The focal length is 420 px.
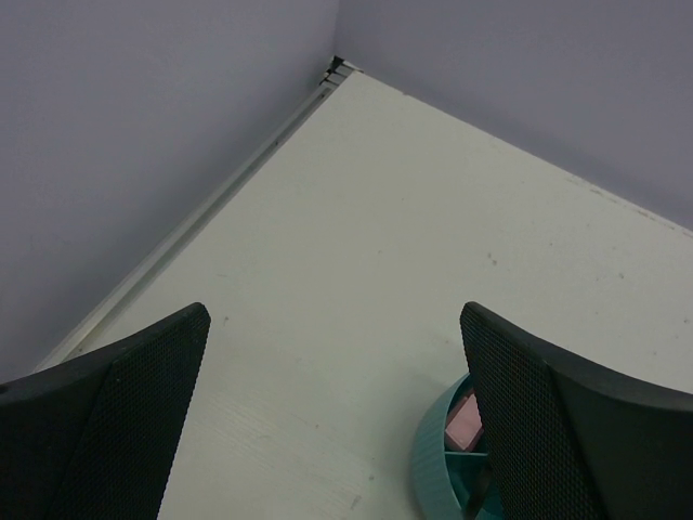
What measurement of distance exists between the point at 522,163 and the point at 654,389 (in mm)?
619

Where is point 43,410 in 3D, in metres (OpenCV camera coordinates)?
(-0.056, 0.027, 0.075)

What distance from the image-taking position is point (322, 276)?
45.0 cm

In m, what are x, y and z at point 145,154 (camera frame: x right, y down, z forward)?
(-0.197, -0.103, 0.397)

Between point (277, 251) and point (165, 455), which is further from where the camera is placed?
point (277, 251)

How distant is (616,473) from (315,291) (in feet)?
1.246

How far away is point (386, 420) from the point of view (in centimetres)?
37.9

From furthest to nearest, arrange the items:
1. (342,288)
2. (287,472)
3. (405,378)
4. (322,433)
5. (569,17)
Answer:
(569,17), (342,288), (405,378), (322,433), (287,472)

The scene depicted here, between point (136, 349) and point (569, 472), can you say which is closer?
point (569, 472)

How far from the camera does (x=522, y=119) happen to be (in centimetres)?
65.2

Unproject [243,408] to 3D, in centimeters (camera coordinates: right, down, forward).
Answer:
(-9.4, 12.5, 36.0)

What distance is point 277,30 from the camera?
51.1 cm

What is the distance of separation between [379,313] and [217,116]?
0.286 meters

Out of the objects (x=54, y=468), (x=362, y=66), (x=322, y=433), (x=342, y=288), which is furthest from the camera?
(x=362, y=66)

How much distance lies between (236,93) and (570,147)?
19.68 inches

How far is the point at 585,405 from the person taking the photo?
7.5 cm

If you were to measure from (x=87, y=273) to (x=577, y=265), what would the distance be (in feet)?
1.820

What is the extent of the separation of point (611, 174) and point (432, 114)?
29.5cm

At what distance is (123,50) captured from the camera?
320 mm

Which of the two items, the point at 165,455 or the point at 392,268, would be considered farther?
the point at 392,268

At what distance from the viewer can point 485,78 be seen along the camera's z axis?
0.633 meters

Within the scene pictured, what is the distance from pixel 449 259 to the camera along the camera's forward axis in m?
0.498

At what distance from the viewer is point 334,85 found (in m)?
0.673
